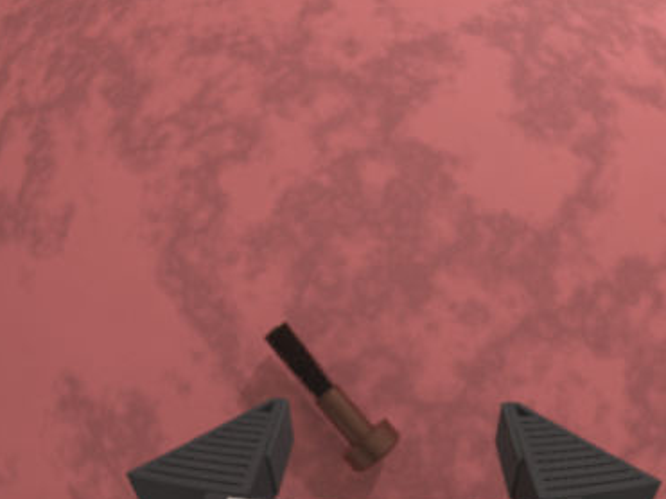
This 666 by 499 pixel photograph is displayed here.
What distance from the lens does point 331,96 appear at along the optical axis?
0.702 feet

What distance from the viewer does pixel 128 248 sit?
0.655 ft

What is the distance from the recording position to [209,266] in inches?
7.66

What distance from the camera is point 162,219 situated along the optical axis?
202mm

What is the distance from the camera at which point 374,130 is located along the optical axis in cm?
20.7

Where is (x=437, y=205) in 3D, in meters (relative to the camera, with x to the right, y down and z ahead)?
(0.046, -0.020, 0.195)

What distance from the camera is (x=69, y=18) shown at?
0.249 m

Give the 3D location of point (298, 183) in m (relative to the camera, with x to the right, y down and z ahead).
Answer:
(-0.016, -0.029, 0.202)

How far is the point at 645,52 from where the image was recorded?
0.708 feet

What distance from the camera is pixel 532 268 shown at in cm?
18.5

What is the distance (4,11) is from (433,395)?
1.325 ft
